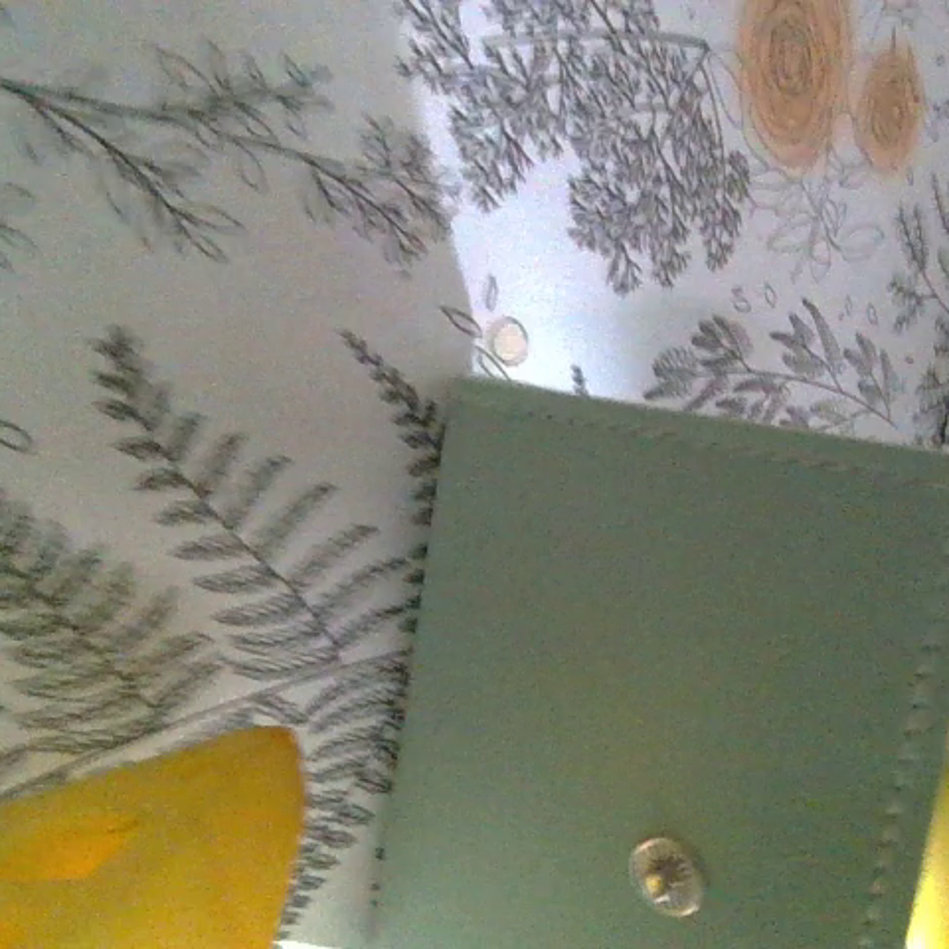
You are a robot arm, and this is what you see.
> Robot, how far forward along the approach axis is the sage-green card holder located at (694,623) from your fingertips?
0.6 cm
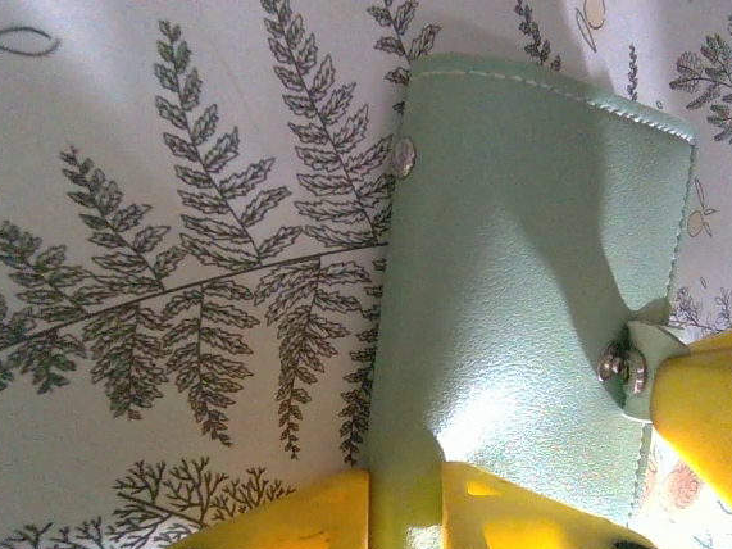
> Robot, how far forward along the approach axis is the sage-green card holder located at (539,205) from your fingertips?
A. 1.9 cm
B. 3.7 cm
A.
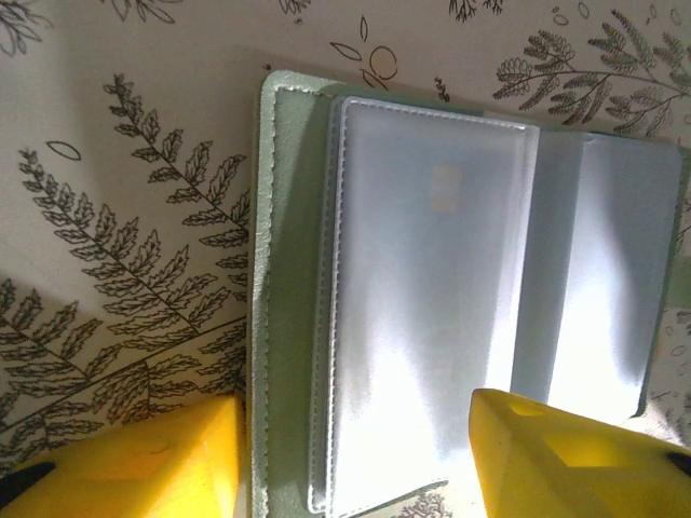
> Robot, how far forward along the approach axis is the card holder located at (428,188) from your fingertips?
2.3 cm
